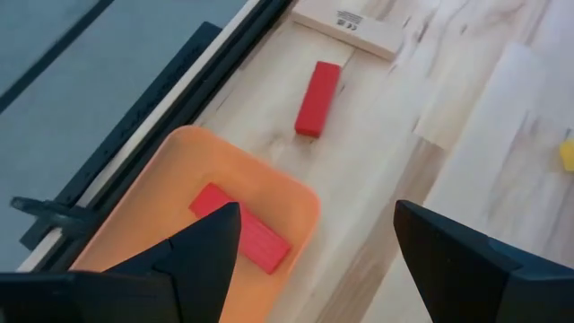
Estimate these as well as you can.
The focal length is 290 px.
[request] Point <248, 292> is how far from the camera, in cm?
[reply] It's roughly 23.9 cm from the lens.
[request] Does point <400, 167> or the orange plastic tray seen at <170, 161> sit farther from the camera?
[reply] Point <400, 167>.
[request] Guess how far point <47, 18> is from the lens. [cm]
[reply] Estimated at 146.3 cm.
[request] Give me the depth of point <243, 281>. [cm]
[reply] Depth: 24.2 cm.
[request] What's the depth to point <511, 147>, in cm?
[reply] Close to 26.4 cm.
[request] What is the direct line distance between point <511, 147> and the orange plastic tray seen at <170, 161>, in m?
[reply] Around 0.300 m, point to point.
